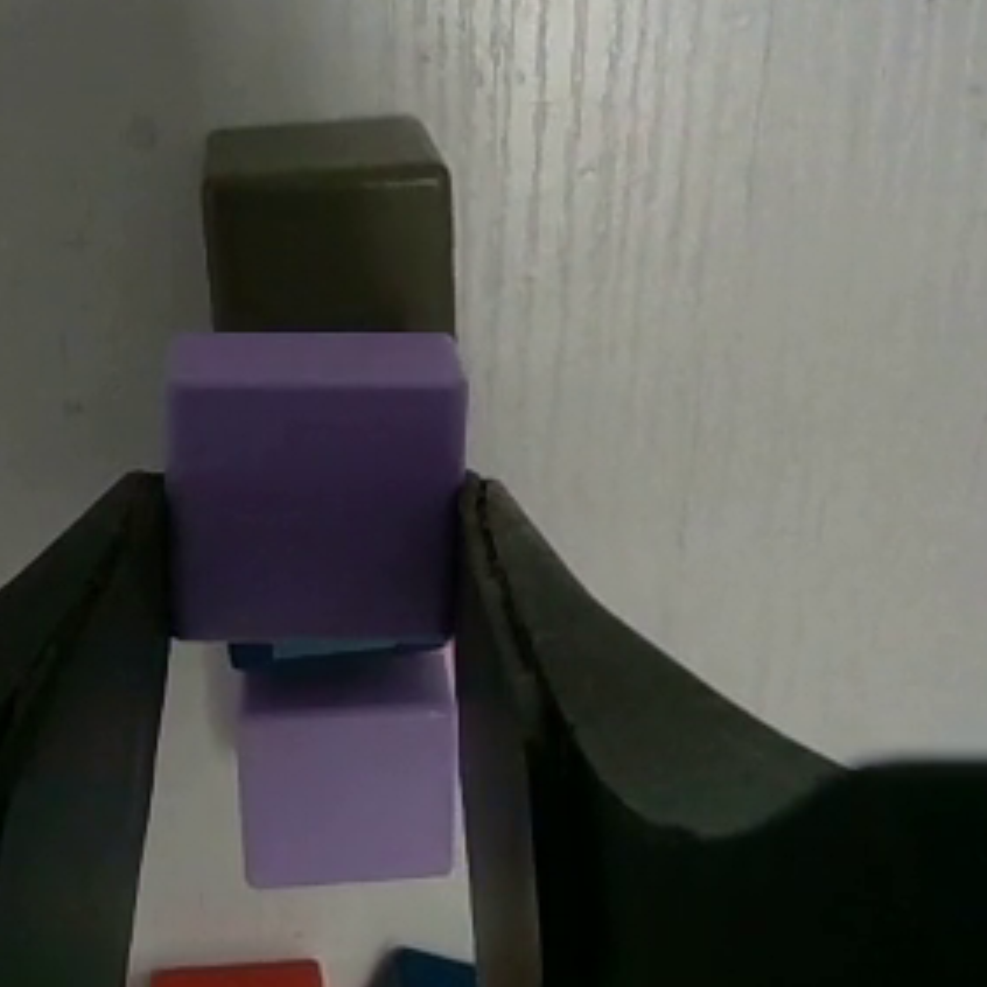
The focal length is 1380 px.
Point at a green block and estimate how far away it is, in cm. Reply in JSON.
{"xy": [323, 211], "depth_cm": 16.0}
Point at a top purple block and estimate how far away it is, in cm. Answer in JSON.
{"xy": [316, 463], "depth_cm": 14.0}
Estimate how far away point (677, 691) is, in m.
0.089
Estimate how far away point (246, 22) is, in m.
0.179
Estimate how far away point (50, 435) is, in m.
0.198
